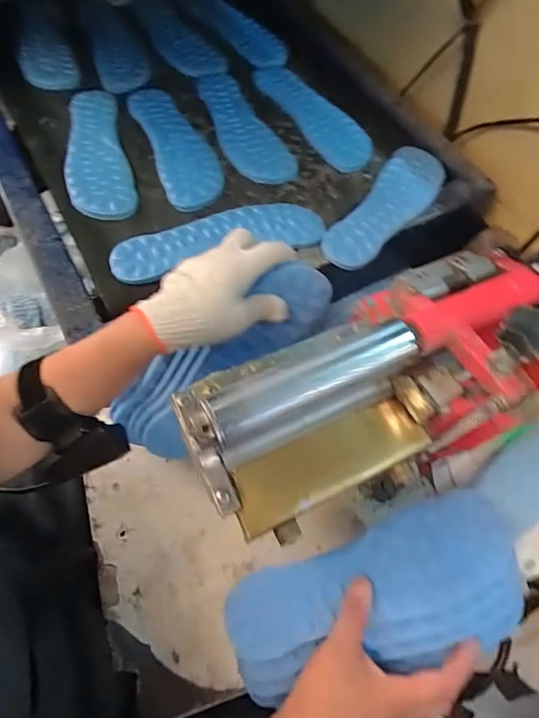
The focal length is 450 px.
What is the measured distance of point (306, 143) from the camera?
64.0 cm

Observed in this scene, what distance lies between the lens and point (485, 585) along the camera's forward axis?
0.35 metres

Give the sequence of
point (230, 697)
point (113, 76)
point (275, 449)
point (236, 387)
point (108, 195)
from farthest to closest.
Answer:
point (113, 76), point (108, 195), point (230, 697), point (275, 449), point (236, 387)

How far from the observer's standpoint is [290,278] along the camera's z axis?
1.406 ft

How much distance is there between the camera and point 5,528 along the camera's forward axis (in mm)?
449

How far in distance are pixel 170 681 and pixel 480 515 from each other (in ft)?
1.08

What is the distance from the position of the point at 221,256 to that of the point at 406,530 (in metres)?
0.29

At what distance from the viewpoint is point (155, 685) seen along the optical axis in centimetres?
42.9

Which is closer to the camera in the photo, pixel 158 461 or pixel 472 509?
pixel 472 509

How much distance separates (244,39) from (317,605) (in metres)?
0.82

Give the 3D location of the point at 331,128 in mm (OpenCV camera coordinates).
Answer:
(91, -338, 654)

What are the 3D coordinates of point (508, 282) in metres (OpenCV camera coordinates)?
(0.191, -0.061, 0.356)

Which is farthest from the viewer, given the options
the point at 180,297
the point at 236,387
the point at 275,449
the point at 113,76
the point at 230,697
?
the point at 113,76

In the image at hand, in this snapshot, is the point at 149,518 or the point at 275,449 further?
the point at 149,518

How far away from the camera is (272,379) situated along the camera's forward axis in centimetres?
29.7

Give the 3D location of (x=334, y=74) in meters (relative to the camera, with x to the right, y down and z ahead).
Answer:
(0.108, -0.470, 0.740)

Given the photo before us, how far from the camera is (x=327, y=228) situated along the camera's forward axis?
0.56m

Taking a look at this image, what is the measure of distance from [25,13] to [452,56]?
26.49 inches

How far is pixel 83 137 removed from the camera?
60.2 cm

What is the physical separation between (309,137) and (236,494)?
0.56m

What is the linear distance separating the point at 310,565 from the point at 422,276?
263 mm

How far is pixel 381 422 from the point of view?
349mm

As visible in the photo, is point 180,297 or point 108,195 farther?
point 108,195
